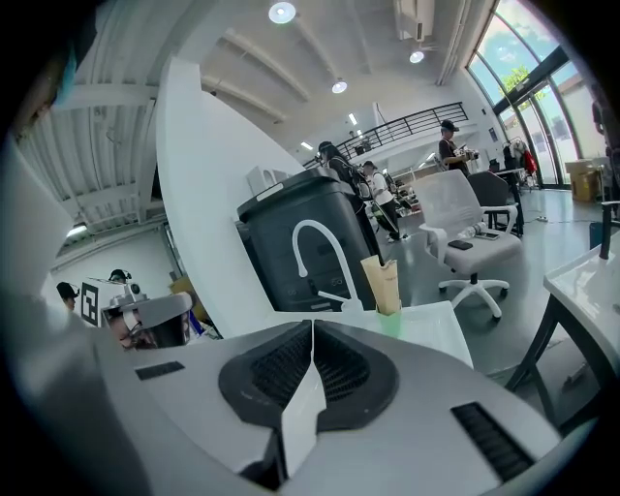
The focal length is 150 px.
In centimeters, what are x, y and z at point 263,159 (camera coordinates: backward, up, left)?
(-220.6, 156.2, 85.2)

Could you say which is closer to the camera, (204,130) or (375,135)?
(204,130)

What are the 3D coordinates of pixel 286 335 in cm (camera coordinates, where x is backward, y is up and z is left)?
(-8.5, -5.5, 1.7)

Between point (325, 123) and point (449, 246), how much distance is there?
19.247 feet

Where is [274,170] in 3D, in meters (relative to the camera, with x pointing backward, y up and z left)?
(-2.077, 1.234, 0.591)

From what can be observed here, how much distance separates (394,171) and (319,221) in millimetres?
5865

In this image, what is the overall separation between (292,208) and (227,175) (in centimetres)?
156.2

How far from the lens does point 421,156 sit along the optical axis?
377.1 cm

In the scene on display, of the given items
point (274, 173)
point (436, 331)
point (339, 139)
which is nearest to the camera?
point (436, 331)

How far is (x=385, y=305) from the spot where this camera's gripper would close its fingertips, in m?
0.289

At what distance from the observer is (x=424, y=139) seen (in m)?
3.262

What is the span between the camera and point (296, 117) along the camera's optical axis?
4.144 meters

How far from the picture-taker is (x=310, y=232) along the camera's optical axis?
2.013 feet

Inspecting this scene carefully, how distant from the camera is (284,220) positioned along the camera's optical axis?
63.1 centimetres

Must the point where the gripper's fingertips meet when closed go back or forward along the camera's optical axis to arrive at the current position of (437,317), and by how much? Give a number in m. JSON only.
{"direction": "forward", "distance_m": 0.188}

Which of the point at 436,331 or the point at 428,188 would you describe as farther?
the point at 428,188

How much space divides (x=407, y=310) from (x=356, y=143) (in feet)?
19.500

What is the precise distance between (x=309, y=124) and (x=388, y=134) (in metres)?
2.826

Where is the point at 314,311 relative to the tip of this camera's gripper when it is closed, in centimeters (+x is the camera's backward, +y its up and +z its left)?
(-59.4, -25.5, -1.6)

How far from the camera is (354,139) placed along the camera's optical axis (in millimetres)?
4426

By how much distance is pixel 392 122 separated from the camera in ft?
11.732

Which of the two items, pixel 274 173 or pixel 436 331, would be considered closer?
pixel 436 331

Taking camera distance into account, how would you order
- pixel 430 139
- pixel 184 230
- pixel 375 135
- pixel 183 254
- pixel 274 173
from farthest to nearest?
pixel 375 135
pixel 430 139
pixel 274 173
pixel 183 254
pixel 184 230

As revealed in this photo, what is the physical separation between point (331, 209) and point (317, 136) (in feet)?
18.933

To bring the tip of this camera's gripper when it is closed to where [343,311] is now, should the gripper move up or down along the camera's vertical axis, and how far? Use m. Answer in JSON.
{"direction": "down", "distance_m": 0.112}

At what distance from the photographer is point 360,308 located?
0.350 meters

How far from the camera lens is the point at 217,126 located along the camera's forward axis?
1.478m
